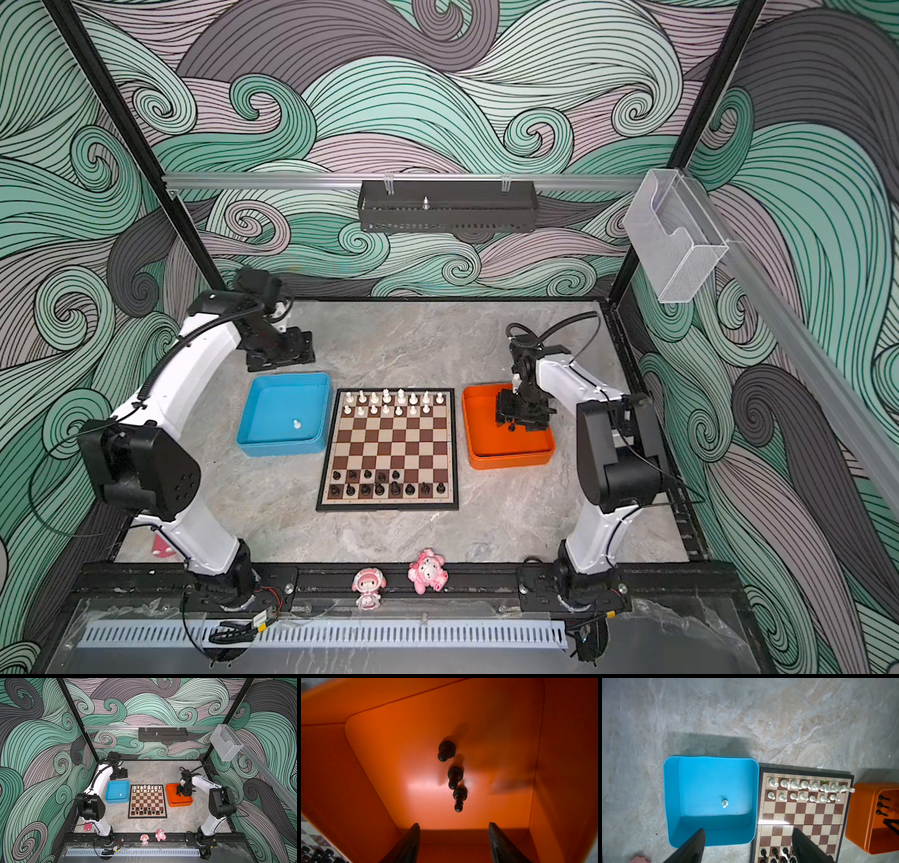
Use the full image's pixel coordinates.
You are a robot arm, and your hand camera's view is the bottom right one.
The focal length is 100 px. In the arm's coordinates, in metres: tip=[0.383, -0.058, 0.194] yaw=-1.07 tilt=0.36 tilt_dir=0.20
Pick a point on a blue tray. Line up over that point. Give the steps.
Blue tray: at (671, 798)
Going straight down, the gripper lands at: (739, 785)
Gap right in the image: about -0.145 m
Gap up in the image: about -0.012 m
Image right, in the arm's axes = (cos(yaw), sin(yaw)) = (cos(-1.07), sin(-1.07)) = (0.480, -0.877)
Image up, in the arm's axes = (-sin(yaw), cos(yaw)) = (0.877, 0.480)
Move = gap right * image right + gap up * image up = -0.145 * (0.480, -0.877) + (-0.012) * (0.877, 0.480) = (-0.080, 0.121) m
Target = tip + move = (0.383, -0.058) + (-0.080, 0.121) = (0.303, 0.063) m
Distance to move = sqrt((-0.080)^2 + 0.121^2) = 0.145 m
Lined up already (within 0.02 m)? 0.145 >= 0.02, so no
